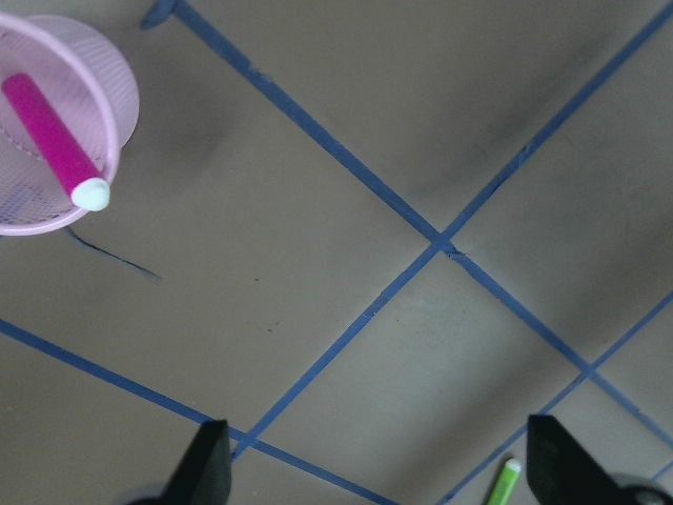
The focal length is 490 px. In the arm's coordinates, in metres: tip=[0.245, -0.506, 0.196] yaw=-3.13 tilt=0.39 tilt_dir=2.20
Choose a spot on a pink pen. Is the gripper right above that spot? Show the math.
Pink pen: at (74, 168)
Going straight down, the gripper lands at: (286, 217)
Offset right in the picture ~ -0.099 m
Offset up in the picture ~ 0.069 m
Picture right, in the arm's axes = (cos(yaw), sin(yaw)) = (cos(-3.13), sin(-3.13)) = (-1.000, -0.012)
Picture up, in the arm's axes = (-sin(yaw), cos(yaw)) = (0.012, -1.000)
Move = offset right * picture right + offset up * picture up = -0.099 * (-1.000, -0.012) + 0.069 * (0.012, -1.000) = (0.100, -0.068) m
New position = tip + move = (0.245, -0.506) + (0.100, -0.068) = (0.345, -0.574) m
Length of the move = sqrt(0.100**2 + (-0.068)**2) = 0.121 m
Lined up (within 0.02 m)? 0.121 >= 0.02, so no
